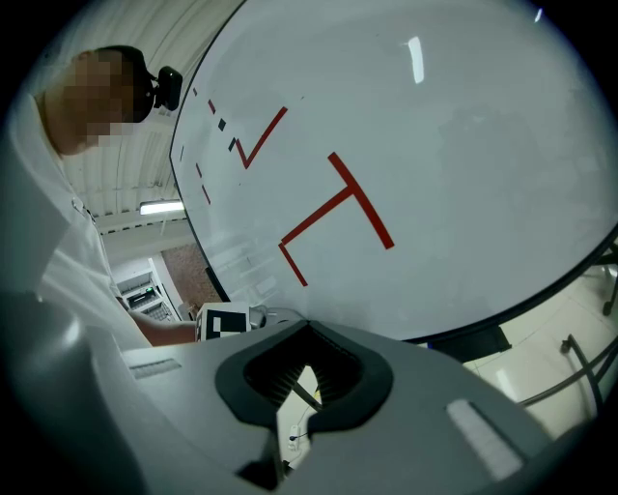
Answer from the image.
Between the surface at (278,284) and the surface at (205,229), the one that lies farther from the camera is the surface at (205,229).
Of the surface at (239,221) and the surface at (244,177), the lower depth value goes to the surface at (244,177).
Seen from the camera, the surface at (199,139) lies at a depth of 28.3cm.
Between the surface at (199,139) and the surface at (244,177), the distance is 25.2cm.
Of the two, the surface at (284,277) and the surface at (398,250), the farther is the surface at (284,277).
